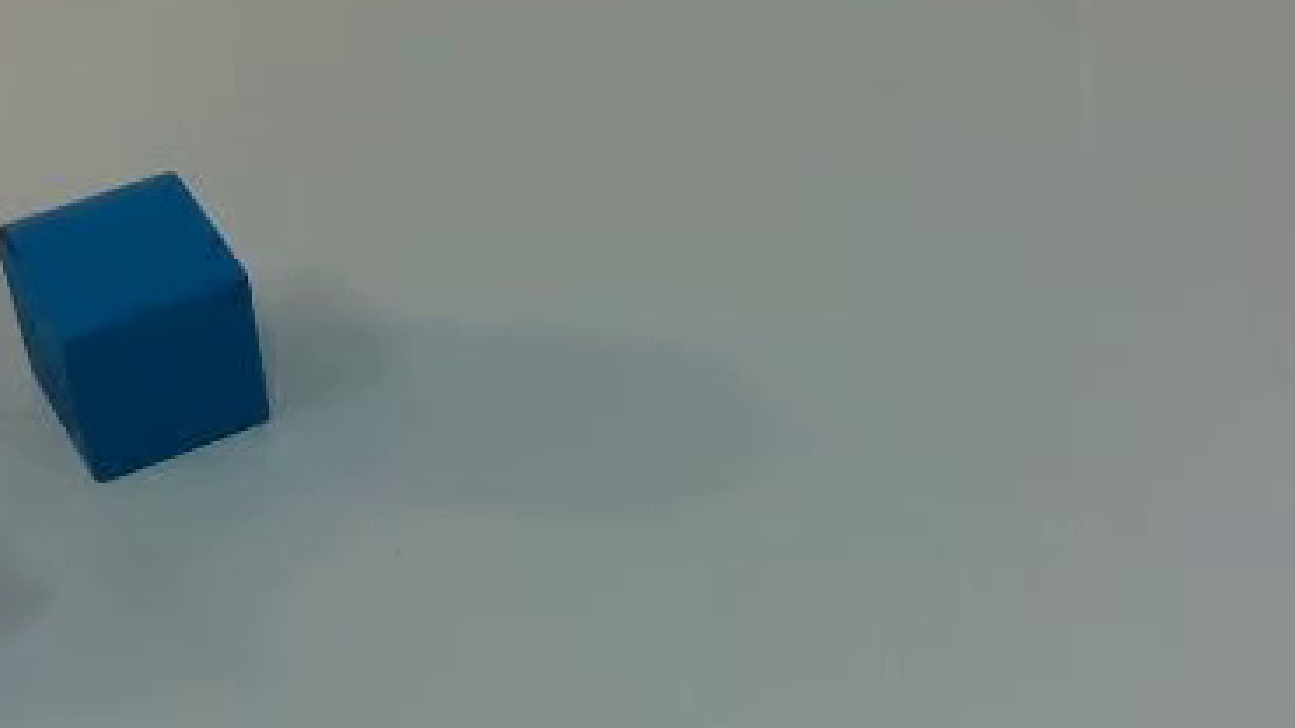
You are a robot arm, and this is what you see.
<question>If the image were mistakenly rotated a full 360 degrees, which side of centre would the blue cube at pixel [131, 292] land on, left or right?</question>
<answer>left</answer>
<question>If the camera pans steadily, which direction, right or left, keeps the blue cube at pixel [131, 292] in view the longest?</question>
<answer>left</answer>
